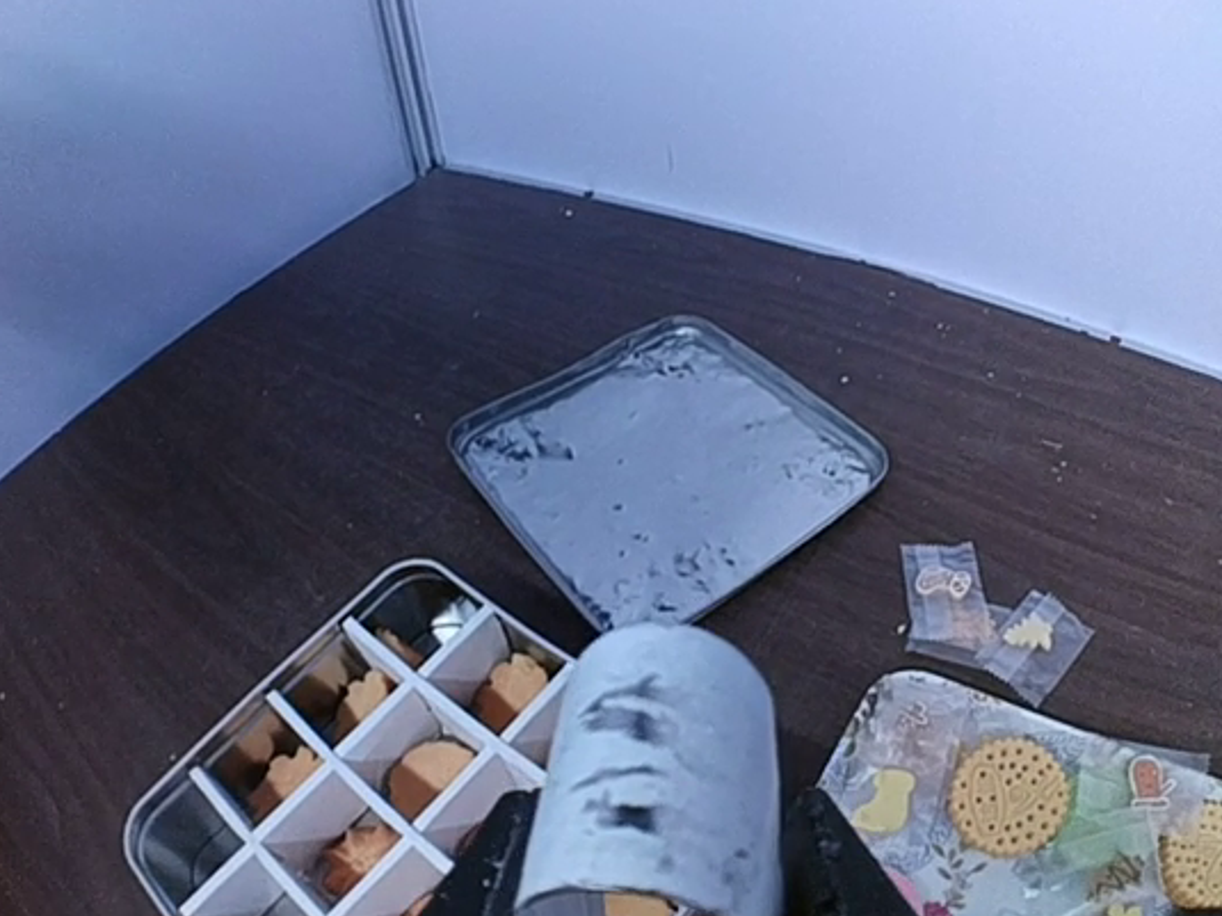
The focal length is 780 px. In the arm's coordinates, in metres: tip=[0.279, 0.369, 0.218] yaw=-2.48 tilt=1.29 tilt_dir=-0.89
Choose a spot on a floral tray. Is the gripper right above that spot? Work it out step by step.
Floral tray: at (1086, 896)
Going straight down, the gripper lands at: (665, 825)
Gap right in the picture ≈ 0.144 m
Gap up in the picture ≈ 0.017 m (measured parallel to the ground, though from here the point appears below the landing spot)
Picture right, in the arm's axes = (cos(yaw), sin(yaw)) = (cos(-2.48), sin(-2.48)) = (-0.789, -0.614)
Picture up, in the arm's axes = (-sin(yaw), cos(yaw)) = (0.614, -0.789)
Move = gap right · picture right + gap up · picture up = 0.144 · (-0.789, -0.614) + 0.017 · (0.614, -0.789) = (-0.103, -0.102) m
Goal = tip + move = (0.279, 0.369) + (-0.103, -0.102) = (0.176, 0.267) m
Length of the move = √((-0.103)² + (-0.102)²) = 0.145 m
Lined up (within 0.02 m)? 0.145 ≥ 0.02, so no
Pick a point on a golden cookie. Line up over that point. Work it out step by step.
Golden cookie: at (1010, 786)
Going straight down, the gripper lands at: (665, 825)
Gap right in the picture ≈ 0.118 m
Gap up in the picture ≈ 0.065 m
Picture right, in the arm's axes = (cos(yaw), sin(yaw)) = (cos(-2.48), sin(-2.48)) = (-0.789, -0.614)
Picture up, in the arm's axes = (-sin(yaw), cos(yaw)) = (0.614, -0.789)
Move = gap right · picture right + gap up · picture up = 0.118 · (-0.789, -0.614) + 0.065 · (0.614, -0.789) = (-0.053, -0.124) m
Goal = tip + move = (0.279, 0.369) + (-0.053, -0.124) = (0.226, 0.245) m
Length of the move = √((-0.053)² + (-0.124)²) = 0.135 m
Lined up before moving (within 0.02 m)? 0.135 ≥ 0.02, so no
